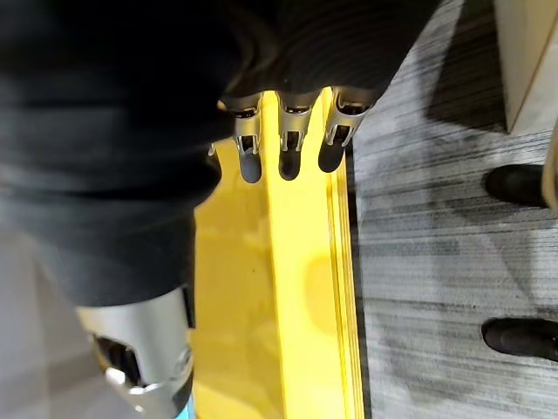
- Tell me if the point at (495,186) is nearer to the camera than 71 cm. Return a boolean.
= True
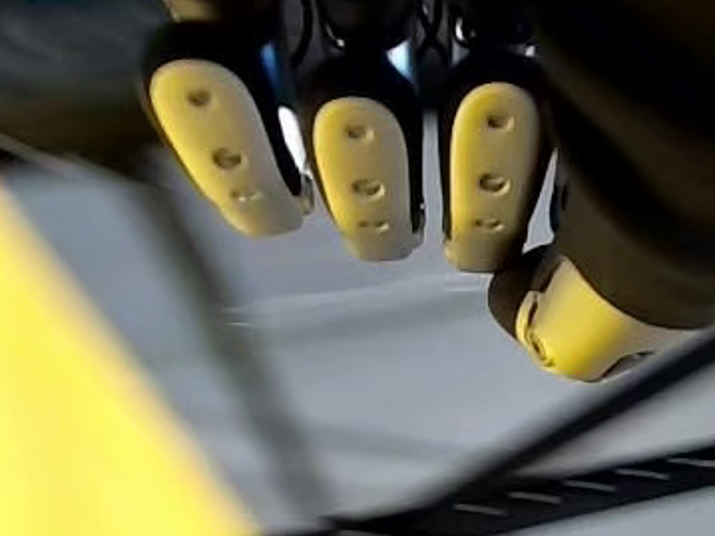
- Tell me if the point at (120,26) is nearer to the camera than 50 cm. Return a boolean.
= True
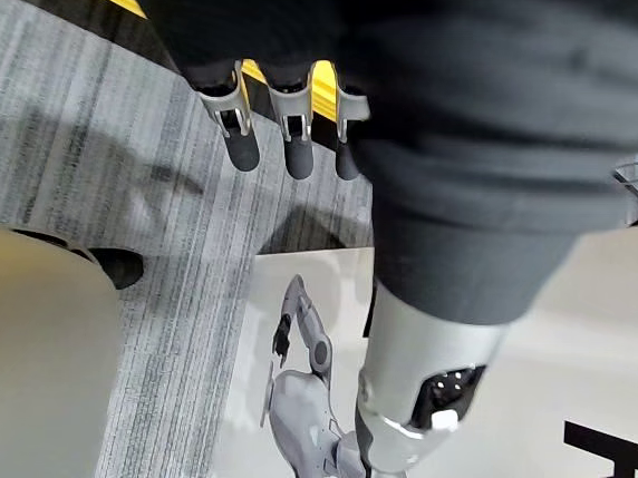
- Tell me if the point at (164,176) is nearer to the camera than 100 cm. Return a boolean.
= True
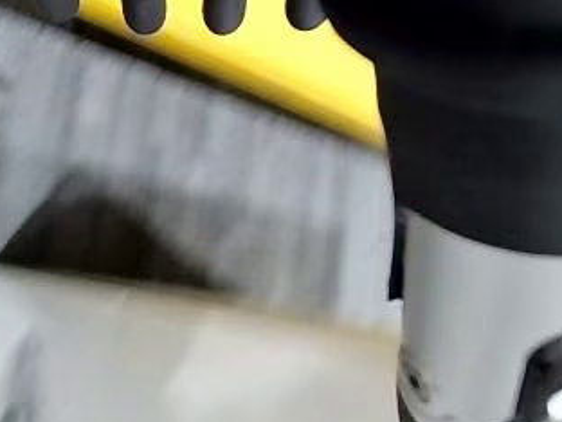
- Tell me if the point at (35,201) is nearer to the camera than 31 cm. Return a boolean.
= False
